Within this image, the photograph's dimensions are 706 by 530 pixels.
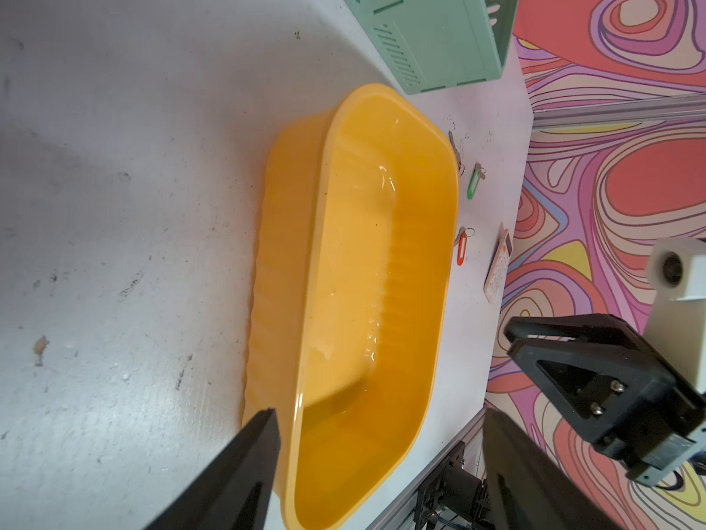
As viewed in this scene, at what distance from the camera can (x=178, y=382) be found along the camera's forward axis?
0.165m

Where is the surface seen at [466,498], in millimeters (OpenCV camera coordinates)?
(188, 359, 477)

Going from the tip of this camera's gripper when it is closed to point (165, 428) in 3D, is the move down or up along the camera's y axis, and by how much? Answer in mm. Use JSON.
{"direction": "down", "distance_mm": 30}

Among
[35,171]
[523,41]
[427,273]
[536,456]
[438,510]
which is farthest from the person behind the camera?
[523,41]

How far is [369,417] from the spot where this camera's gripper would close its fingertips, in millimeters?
191

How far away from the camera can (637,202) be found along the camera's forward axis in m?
0.617

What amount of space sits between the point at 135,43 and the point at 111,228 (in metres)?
0.073

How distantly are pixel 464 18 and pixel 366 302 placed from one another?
0.214 meters

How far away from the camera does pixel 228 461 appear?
75mm

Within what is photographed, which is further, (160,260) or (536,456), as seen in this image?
(160,260)

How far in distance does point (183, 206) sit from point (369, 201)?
5.72 inches

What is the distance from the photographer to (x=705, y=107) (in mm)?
555

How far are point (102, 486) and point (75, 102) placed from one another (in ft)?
0.509

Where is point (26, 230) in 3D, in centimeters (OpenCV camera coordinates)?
(-11.7, -1.2, 11.7)

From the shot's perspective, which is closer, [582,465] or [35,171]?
[35,171]

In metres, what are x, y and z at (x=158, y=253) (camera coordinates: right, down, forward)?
(-0.091, -0.005, 0.149)

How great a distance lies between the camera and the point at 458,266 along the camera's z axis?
0.451 metres

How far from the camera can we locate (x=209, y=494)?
0.217ft

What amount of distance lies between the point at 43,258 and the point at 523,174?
0.825m

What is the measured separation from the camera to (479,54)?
207mm

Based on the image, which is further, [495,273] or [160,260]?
[495,273]

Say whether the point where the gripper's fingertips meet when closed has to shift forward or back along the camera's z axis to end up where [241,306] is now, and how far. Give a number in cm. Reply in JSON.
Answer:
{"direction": "forward", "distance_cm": 9.0}

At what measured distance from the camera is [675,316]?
0.597ft

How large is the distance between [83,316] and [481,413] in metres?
0.794

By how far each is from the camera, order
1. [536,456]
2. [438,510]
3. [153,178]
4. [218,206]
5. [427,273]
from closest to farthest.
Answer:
1. [536,456]
2. [153,178]
3. [218,206]
4. [427,273]
5. [438,510]

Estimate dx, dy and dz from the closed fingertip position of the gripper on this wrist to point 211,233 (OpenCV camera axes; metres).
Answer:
(-0.083, -0.065, 0.069)

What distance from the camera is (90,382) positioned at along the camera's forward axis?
0.138 meters
